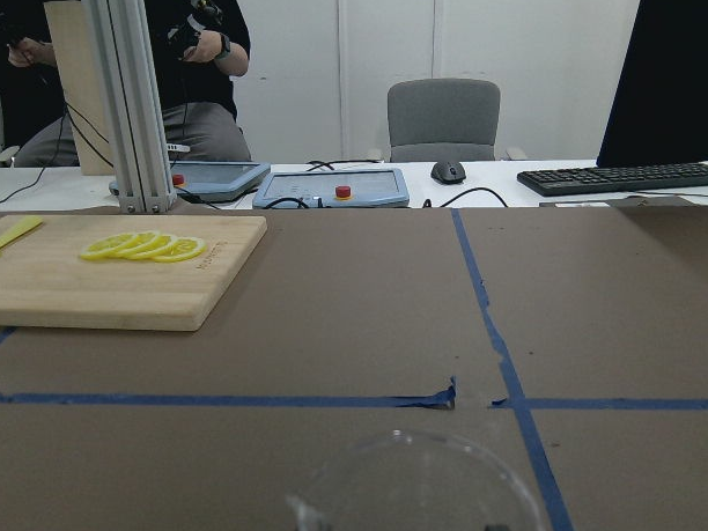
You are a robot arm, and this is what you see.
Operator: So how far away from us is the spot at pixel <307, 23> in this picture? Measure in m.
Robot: I'd estimate 2.380 metres.
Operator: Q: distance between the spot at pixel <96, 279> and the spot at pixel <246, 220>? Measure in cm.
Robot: My estimate is 19.0 centimetres.
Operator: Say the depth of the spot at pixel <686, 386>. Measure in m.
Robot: It's roughly 0.355 metres from the lens.
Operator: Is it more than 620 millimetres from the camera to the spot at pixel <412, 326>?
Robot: No
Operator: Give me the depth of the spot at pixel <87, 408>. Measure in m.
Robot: Roughly 0.351 metres from the viewpoint.
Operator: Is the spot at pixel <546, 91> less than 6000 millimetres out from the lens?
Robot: Yes
